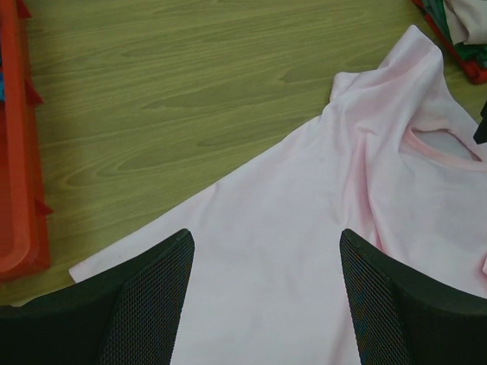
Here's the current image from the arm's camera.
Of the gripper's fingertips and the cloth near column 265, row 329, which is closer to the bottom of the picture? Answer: The cloth near column 265, row 329.
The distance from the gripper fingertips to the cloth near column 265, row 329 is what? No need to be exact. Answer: ~23 cm.
